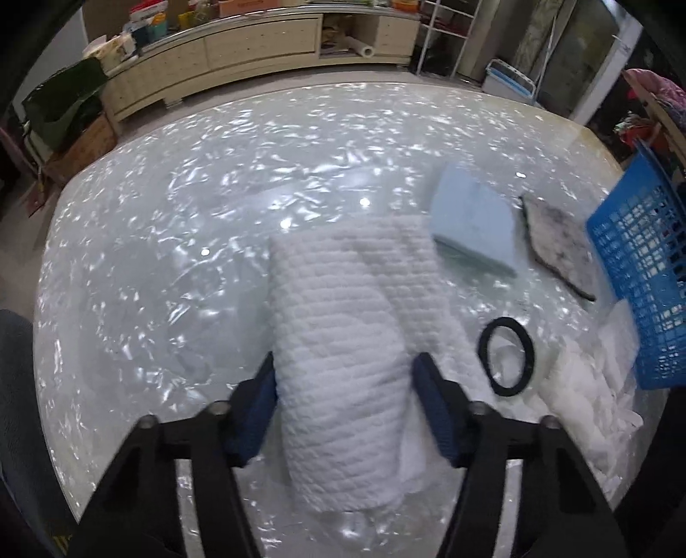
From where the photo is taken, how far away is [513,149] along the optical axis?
0.23m

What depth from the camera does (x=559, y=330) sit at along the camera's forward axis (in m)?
0.15

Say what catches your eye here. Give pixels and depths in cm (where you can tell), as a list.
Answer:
- light blue foam block [472,223]: 16.3 cm
- black elastic ring [508,357]
- pearly table [151,258]: 13.7 cm
- basket [639,265]
- rolled white quilted towel [343,300]: 10.8 cm
- stained grey cloth [557,241]: 16.6 cm

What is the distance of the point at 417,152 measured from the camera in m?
0.20

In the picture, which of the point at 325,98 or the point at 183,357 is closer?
the point at 183,357

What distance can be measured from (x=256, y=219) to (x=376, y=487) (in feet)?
0.51

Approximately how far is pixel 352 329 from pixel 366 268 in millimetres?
28

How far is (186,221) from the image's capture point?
14.9cm

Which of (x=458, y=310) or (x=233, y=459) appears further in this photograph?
(x=458, y=310)

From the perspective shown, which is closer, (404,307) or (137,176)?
(404,307)

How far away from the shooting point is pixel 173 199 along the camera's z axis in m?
0.15

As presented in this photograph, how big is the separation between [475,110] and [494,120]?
2.9 centimetres

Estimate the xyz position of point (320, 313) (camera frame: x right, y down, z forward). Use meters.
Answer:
(-0.010, 0.010, 0.103)

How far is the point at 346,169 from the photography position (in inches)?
6.99

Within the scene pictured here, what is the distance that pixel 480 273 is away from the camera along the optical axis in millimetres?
156

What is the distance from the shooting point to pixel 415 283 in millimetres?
116

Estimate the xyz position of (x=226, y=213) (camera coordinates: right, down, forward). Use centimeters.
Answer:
(-7.8, -4.8, 15.4)

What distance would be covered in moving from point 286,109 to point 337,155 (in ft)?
0.29
